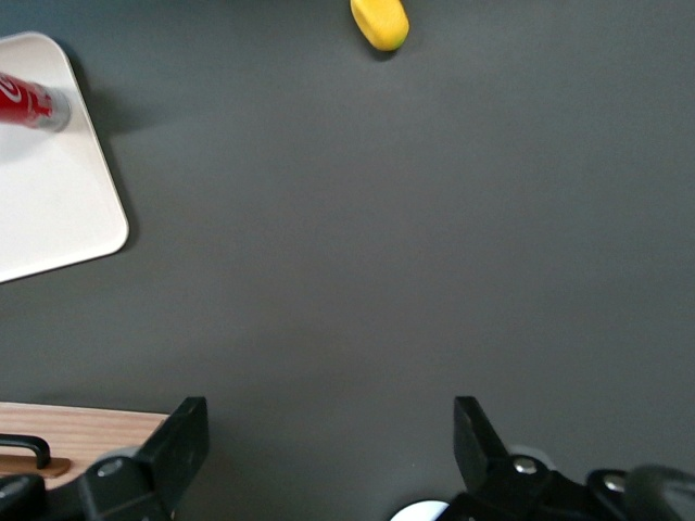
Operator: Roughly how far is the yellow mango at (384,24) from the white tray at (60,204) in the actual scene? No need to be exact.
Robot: Straight line: 0.45 m.
